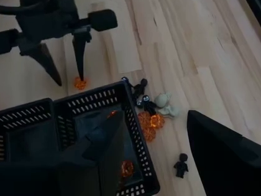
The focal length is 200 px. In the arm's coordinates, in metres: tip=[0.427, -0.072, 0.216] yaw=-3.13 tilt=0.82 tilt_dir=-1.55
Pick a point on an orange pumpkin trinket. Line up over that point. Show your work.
Orange pumpkin trinket: at (81, 84)
Going straight down, the gripper lands at: (145, 157)
Gap right in the picture ≈ -0.110 m
Gap up in the picture ≈ 0.128 m
Picture right, in the arm's axes = (cos(yaw), sin(yaw)) = (cos(-3.13), sin(-3.13)) = (-1.000, -0.012)
Picture up, in the arm's axes = (-sin(yaw), cos(yaw)) = (0.012, -1.000)
Move = gap right × picture right + gap up × picture up = -0.110 × (-1.000, -0.012) + 0.128 × (0.012, -1.000) = (0.112, -0.127) m
New position = tip + move = (0.427, -0.072) + (0.112, -0.127) = (0.539, -0.199) m
Distance to move = √(0.112² + (-0.127)²) = 0.169 m
Lined up before the move (within 0.02 m)? 0.169 ≥ 0.02, so no
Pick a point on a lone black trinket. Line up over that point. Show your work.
Lone black trinket: at (181, 166)
Going straight down, the gripper lands at: (145, 157)
Gap right in the picture ≈ 0.054 m
Gap up in the picture ≈ -0.008 m
Picture right, in the arm's axes = (cos(yaw), sin(yaw)) = (cos(-3.13), sin(-3.13)) = (-1.000, -0.012)
Picture up, in the arm's axes = (-sin(yaw), cos(yaw)) = (0.012, -1.000)
Move = gap right × picture right + gap up × picture up = 0.054 × (-1.000, -0.012) + (-0.008) × (0.012, -1.000) = (-0.054, 0.007) m
New position = tip + move = (0.427, -0.072) + (-0.054, 0.007) = (0.373, -0.065) m
Distance to move = √((-0.054)² + 0.007²) = 0.054 m
Lined up before the move (within 0.02 m)? 0.054 ≥ 0.02, so no
